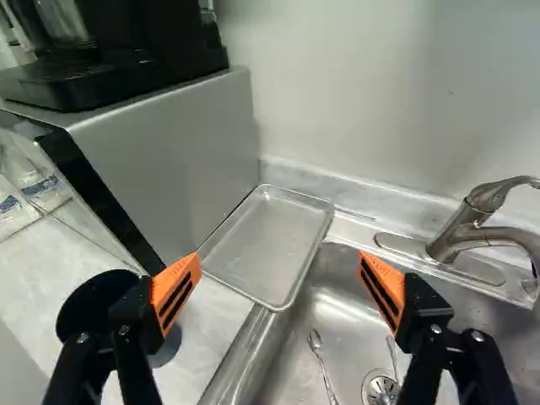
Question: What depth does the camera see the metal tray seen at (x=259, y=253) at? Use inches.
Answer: 18.1

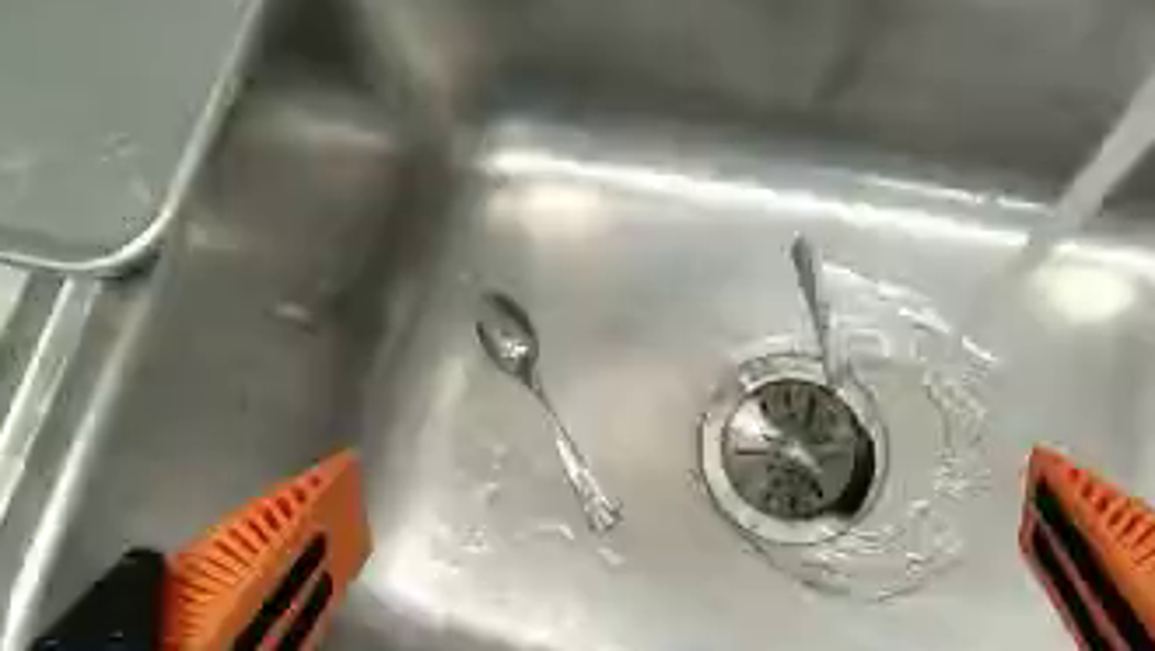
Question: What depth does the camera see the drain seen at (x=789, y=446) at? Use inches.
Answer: 19.9

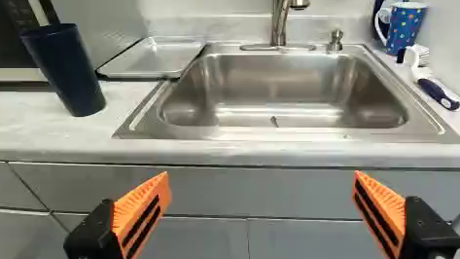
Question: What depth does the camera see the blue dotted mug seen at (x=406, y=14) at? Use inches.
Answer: 24.8

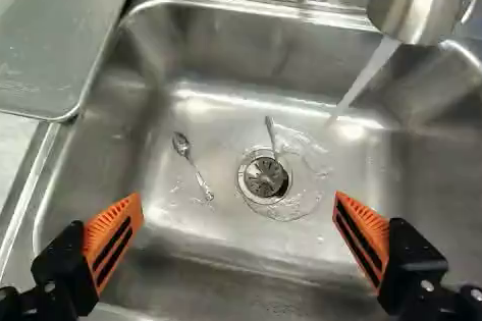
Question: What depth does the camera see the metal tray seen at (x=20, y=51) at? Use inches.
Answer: 13.3

